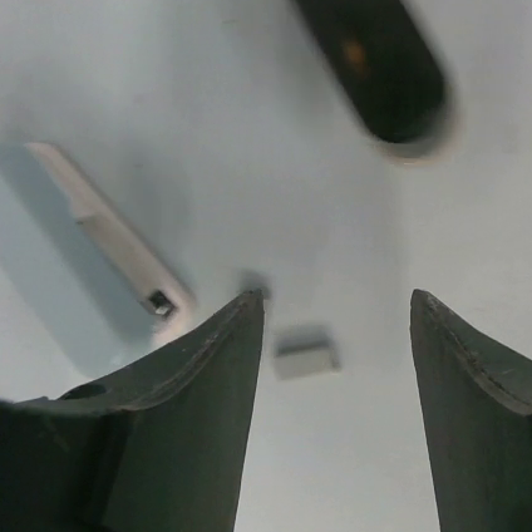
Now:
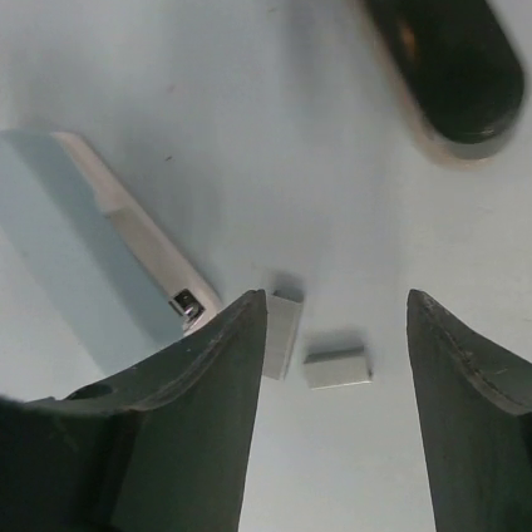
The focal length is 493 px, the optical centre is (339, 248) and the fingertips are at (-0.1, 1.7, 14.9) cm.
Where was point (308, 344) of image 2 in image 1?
[277, 339]
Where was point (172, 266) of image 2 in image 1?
[144, 268]
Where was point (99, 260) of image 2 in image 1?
[71, 263]
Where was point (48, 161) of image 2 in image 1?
[22, 171]
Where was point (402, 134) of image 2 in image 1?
[356, 136]
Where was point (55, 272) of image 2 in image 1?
[29, 276]
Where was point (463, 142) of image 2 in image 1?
[397, 142]
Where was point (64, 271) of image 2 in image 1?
[38, 275]
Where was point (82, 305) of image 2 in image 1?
[55, 306]
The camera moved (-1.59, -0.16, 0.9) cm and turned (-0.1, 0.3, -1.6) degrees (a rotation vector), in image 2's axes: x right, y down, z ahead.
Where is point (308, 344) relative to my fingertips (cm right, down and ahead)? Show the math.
In image 1: (277, 339)
Lens distortion: small
With the camera's turn undone = (277, 339) rotated by (0.1, -0.3, 1.6) degrees = (272, 336)
Shift in x = 272 − 308 = -36 px
Pixels from centre = 272 − 339 = -67 px
Depth = (focal length × move right − pixels from centre × move ahead) / shift = (493 × (-1.59) − (-67) × 0.9) / (-36) = (-783.87 − (-60.3)) / (-36) = -723.57 / (-36) = 20.1 cm
Right of the camera = (x − centre x) × depth / focal length = (308 − 339) × 20.1 / 493 = -1.3 cm
Down from the camera = (y − centre y) × depth / focal length = (344 − 248) × 20.1 / 493 = 3.9 cm
Offset = (right, down, depth) − fingertips = (-1.3, 3.9, 20.1) − (-0.1, 1.7, 14.9) = (-1.2, 2.2, 5.2) cm
Would closing now pinch that exact spot? no
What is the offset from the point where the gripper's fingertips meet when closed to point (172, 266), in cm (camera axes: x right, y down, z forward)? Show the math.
In image 1: (144, 268)
Lens distortion: small
With the camera's turn undone = (144, 268) rotated by (0.1, -0.3, 1.6) degrees = (141, 262)
Shift in x = 141 − 172 = -31 px
Pixels from centre = 141 − 339 = -198 px
Depth = (focal length × move right − pixels from centre × move ahead) / shift = (493 × (-1.59) − (-198) × 0.9) / (-31) = (-783.87 − (-178.2)) / (-31) = -605.67 / (-31) = 19.5 cm
Right of the camera = (x − centre x) × depth / focal length = (172 − 339) × 19.5 / 493 = -6.6 cm
Down from the camera = (y − centre y) × depth / focal length = (266 − 248) × 19.5 / 493 = 0.7 cm
Offset = (right, down, depth) − fingertips = (-6.6, 0.7, 19.5) − (-0.1, 1.7, 14.9) = (-6.5, -1.0, 4.6) cm
Would closing now pinch that exact spot? no
